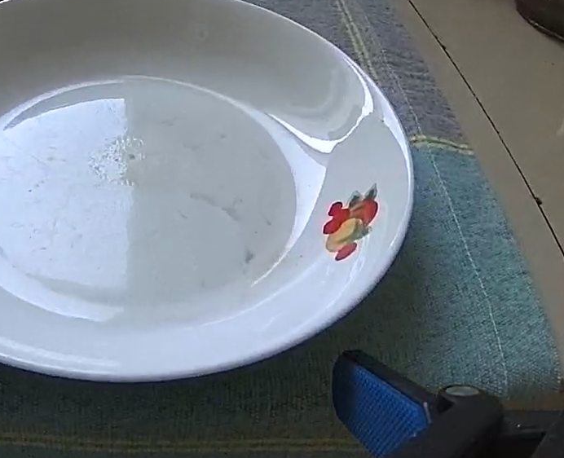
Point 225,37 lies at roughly 23.9 centimetres from the camera.
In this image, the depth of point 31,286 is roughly 16.4 centimetres.
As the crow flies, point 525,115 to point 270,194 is 16.2 centimetres.
